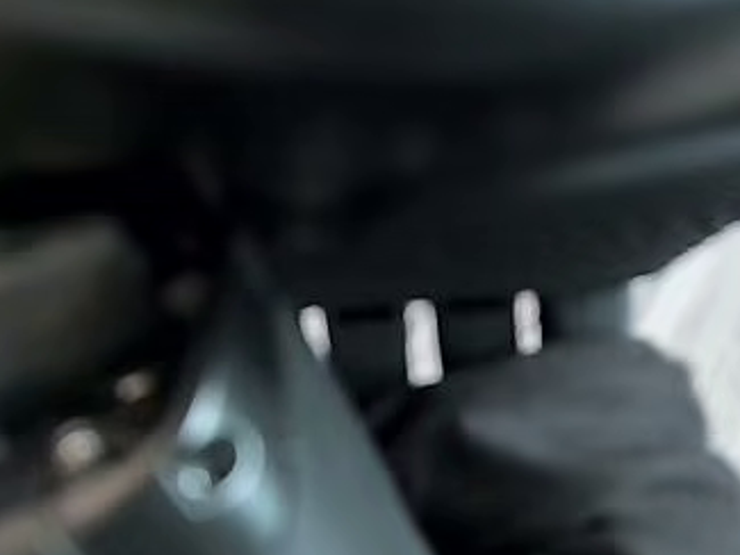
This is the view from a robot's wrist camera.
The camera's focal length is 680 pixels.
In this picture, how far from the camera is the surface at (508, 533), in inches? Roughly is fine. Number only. 4
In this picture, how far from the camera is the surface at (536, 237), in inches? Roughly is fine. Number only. 3
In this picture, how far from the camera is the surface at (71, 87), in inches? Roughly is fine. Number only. 2
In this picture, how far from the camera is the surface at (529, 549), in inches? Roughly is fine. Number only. 4
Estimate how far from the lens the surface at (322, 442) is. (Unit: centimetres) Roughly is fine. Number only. 7
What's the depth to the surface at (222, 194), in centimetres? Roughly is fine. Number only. 6
